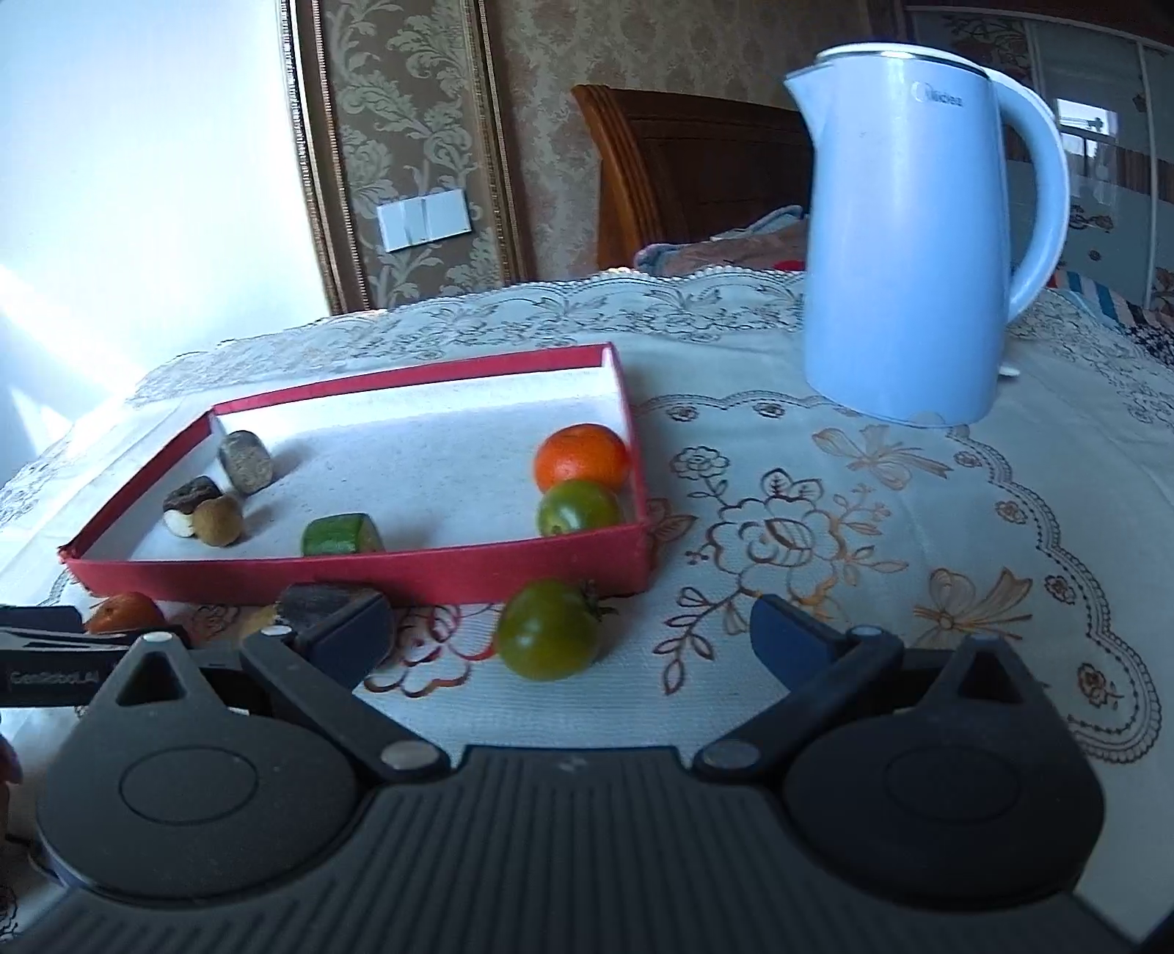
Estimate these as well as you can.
check: width of the green tomato near [548, 630] < 0.08 m?
Options: No | Yes
Yes
Report the depth value at the pale blue kettle.
Options: 0.138 m | 0.073 m | 0.260 m
0.260 m
What's the range from the camera to the green tomato near [548, 630]?
Options: 0.090 m | 0.049 m | 0.165 m
0.165 m
